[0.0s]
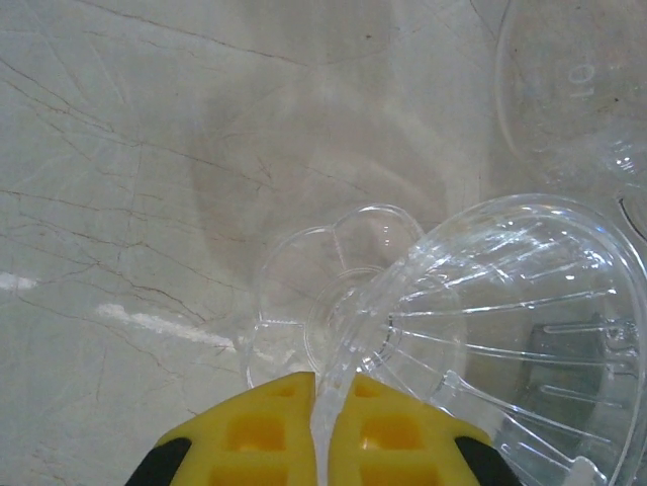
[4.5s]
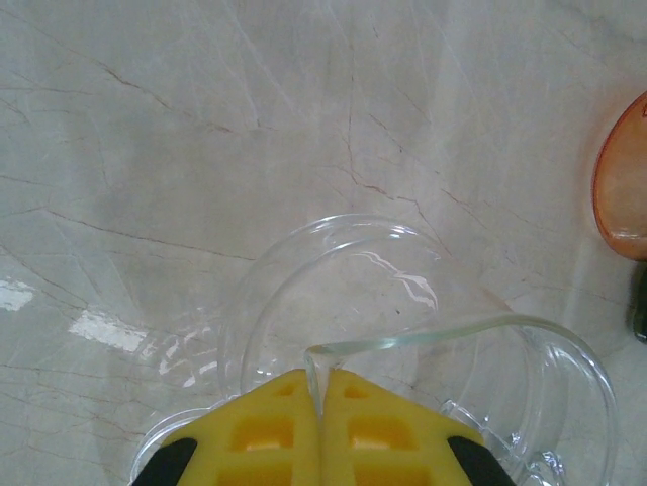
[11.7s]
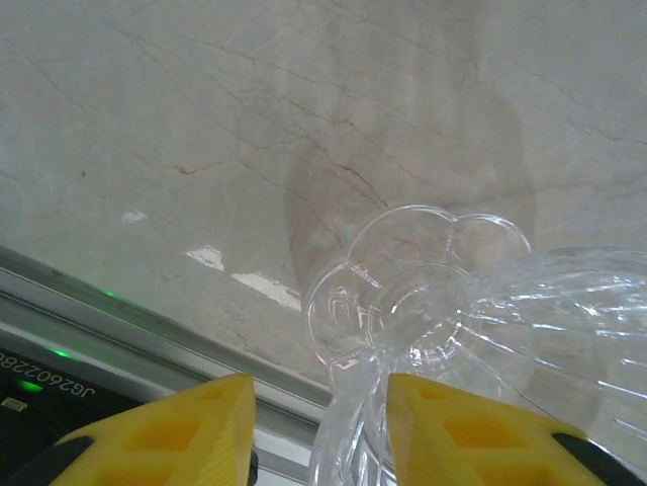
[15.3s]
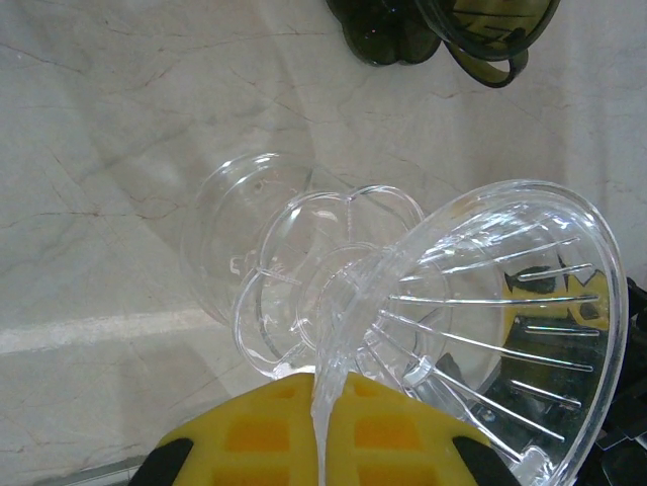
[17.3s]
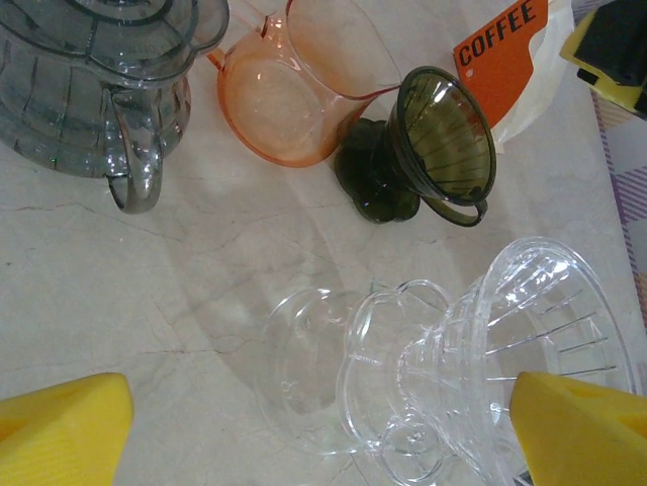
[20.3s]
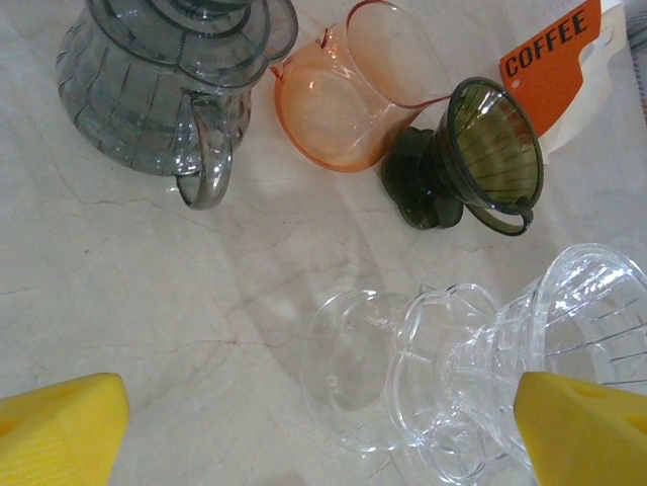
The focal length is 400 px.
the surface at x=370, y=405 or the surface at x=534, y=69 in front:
The surface at x=370, y=405
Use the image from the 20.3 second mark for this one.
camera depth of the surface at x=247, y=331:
25.3 cm
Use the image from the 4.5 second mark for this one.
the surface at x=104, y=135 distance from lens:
13.9 cm
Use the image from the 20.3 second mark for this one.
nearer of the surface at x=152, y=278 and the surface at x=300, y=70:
The surface at x=152, y=278
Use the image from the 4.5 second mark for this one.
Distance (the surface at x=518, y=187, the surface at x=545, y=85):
5.2 cm
